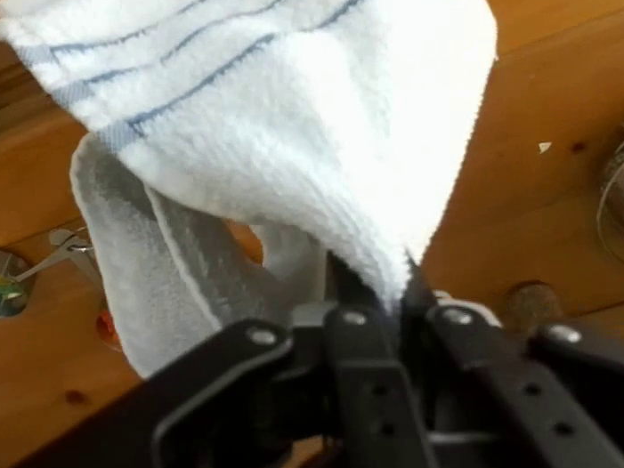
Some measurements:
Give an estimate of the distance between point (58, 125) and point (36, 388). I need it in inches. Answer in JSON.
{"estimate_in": 13.6}
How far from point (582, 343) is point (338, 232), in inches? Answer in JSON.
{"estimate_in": 2.0}
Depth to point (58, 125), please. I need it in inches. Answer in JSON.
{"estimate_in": 18.3}
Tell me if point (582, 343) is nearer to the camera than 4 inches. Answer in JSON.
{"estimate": false}
